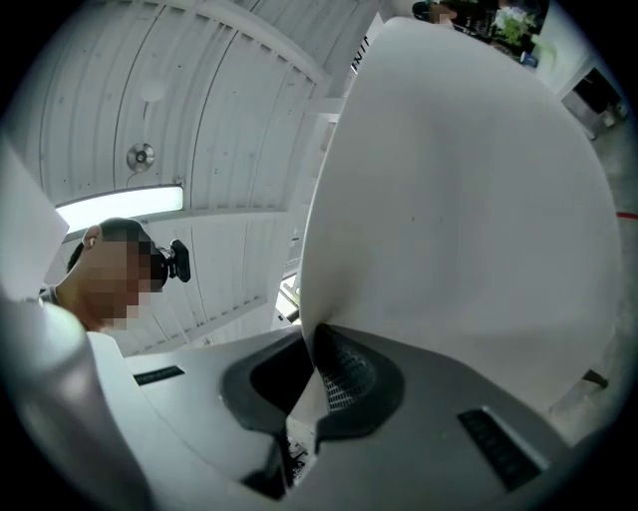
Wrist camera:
<question>Compared with pixel (241, 181), is pixel (223, 334) closer to the camera?</question>
<answer>nope</answer>
<question>Compared with pixel (221, 128), is pixel (272, 236) closer to the camera?</question>
<answer>nope</answer>
<question>Compared with pixel (259, 157), is pixel (197, 309) closer to the camera?</question>
<answer>nope</answer>
<question>Tell me the distance from the camera to pixel (311, 119). (in m) Digits only.</question>
<answer>1.52</answer>
<question>Please determine how far apart pixel (241, 181) and pixel (221, 128) are. (in m) Digits only.</question>
<answer>0.61</answer>
